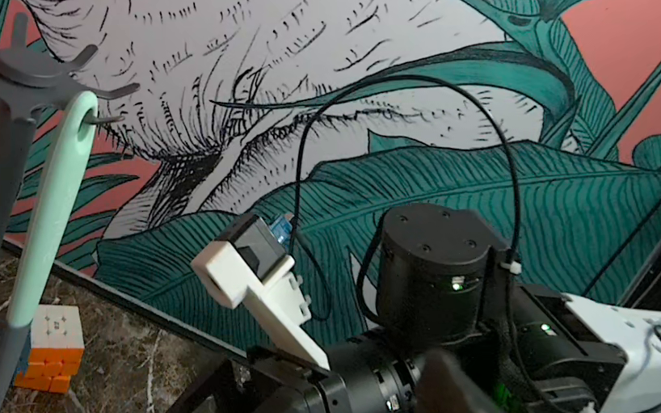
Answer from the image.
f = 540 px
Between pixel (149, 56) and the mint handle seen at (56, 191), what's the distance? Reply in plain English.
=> roughly 0.509 m
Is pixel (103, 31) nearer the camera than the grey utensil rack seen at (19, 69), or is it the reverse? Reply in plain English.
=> That would be the grey utensil rack seen at (19, 69).
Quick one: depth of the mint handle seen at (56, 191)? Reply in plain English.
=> About 0.198 m from the camera.
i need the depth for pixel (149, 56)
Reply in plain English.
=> 0.659 m.
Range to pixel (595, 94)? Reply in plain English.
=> It's roughly 0.717 m from the lens.
